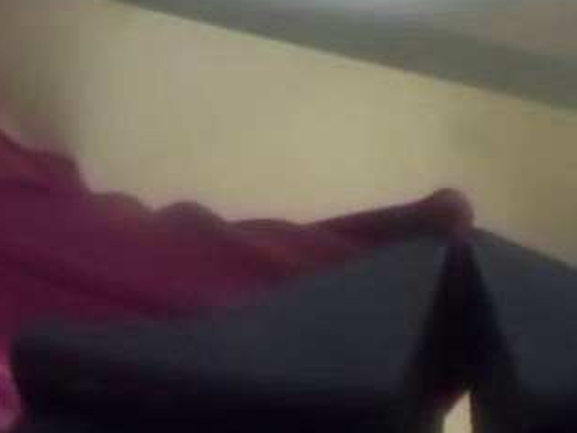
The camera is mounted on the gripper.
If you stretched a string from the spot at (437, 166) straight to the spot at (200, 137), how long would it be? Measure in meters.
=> 0.165
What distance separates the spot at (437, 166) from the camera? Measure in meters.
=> 0.408
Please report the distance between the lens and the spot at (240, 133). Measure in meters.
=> 0.439
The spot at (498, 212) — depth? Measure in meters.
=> 0.386
